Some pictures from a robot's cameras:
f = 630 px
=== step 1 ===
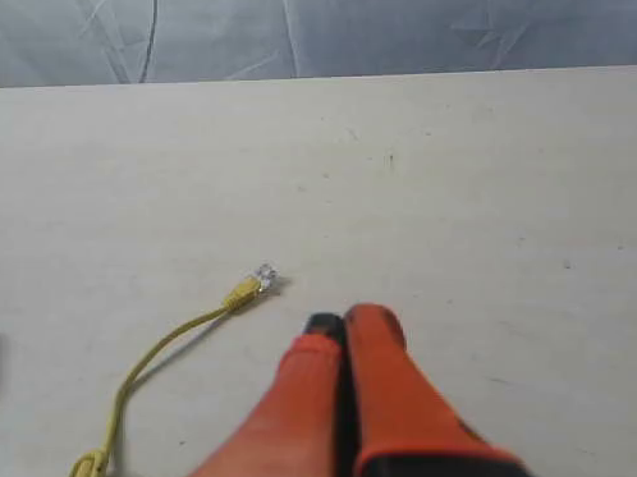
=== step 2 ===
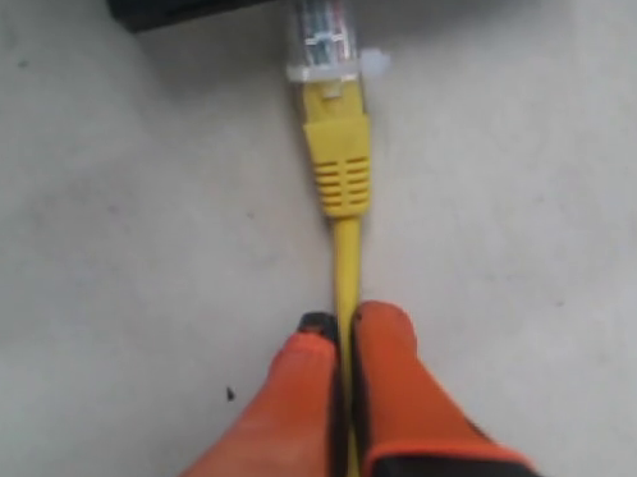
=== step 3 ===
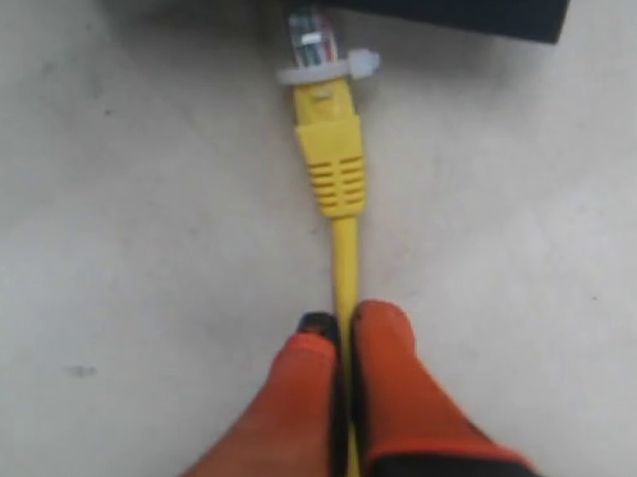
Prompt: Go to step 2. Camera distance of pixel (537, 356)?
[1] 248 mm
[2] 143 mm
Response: 2

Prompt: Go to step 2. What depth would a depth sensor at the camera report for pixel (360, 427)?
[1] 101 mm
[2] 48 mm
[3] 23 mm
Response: 1

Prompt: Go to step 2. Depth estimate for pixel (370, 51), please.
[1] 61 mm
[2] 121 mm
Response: 2

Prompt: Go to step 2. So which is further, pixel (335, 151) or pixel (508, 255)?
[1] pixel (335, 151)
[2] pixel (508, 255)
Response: 2

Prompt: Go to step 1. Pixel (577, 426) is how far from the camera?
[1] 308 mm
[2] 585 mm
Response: 1

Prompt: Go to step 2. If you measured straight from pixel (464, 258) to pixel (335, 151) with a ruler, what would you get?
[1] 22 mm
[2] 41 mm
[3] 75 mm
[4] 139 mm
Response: 2

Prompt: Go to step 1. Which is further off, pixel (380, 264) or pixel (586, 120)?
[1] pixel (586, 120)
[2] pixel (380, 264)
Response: 1

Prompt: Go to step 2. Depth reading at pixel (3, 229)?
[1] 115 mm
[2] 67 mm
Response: 1

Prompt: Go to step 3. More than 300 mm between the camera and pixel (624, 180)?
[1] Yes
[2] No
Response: 2

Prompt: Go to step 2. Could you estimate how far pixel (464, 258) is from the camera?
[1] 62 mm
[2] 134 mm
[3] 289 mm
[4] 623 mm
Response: 2

